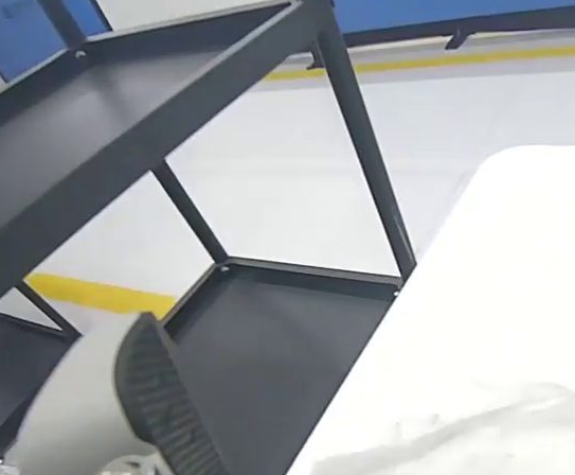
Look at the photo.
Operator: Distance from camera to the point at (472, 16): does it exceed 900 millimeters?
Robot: yes
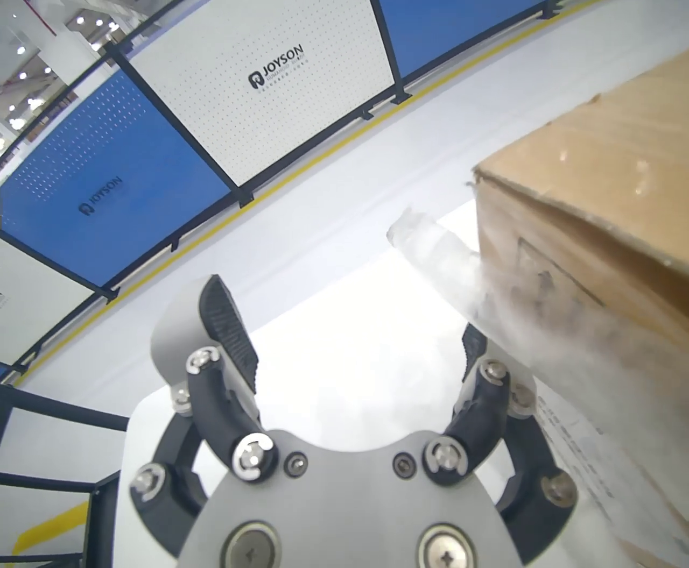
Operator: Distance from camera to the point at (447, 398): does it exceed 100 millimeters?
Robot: yes
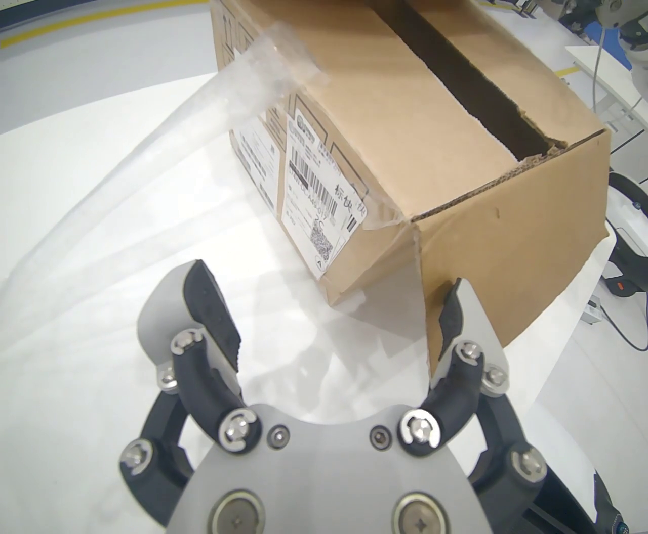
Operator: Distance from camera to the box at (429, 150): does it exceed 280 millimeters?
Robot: no
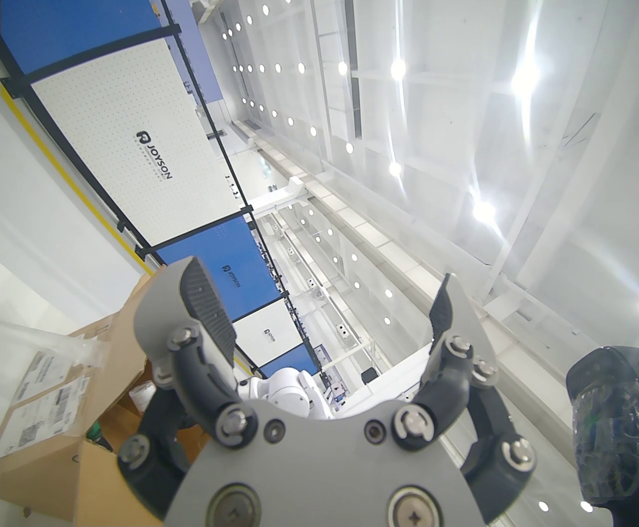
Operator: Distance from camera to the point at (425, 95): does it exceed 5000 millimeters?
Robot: yes
